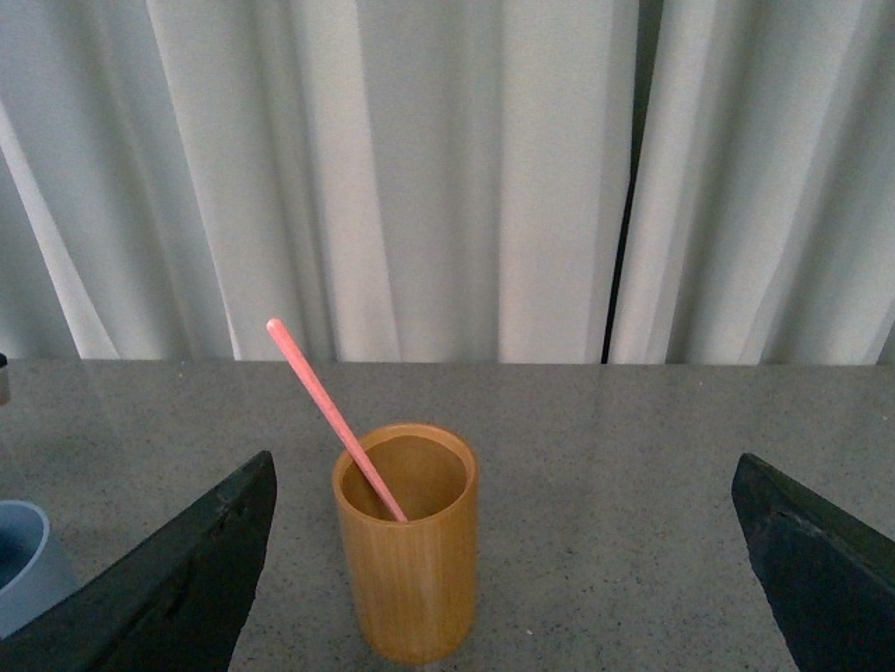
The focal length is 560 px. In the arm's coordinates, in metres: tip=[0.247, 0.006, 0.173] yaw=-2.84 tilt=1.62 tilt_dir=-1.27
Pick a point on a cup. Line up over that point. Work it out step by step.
Cup: at (411, 570)
Going straight down, the gripper lands: below the picture
Gap right in the picture ≈ -0.033 m
Gap up in the picture ≈ 0.126 m
Picture right, in the arm's axes = (cos(yaw), sin(yaw)) = (cos(-2.84), sin(-2.84)) = (-0.955, -0.297)
Picture up, in the arm's axes = (-sin(yaw), cos(yaw)) = (0.297, -0.955)
Move = gap right × picture right + gap up × picture up = -0.033 × (-0.955, -0.297) + 0.126 × (0.297, -0.955) = (0.069, -0.111) m
Goal = tip + move = (0.247, 0.006) + (0.069, -0.111) = (0.316, -0.105) m
Length of the move = √(0.069² + (-0.111)²) = 0.131 m
Lined up to begin with (within 0.02 m)? 0.131 ≥ 0.02, so no
